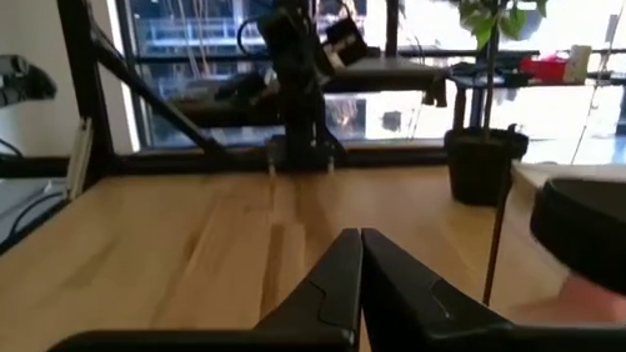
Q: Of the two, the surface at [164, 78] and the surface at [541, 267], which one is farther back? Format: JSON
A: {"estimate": "surface at [164, 78]"}
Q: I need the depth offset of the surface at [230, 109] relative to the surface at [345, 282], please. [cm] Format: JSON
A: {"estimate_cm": 94.2}
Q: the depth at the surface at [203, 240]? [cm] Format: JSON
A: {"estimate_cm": 49.7}
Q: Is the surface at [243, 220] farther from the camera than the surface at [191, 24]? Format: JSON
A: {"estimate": false}
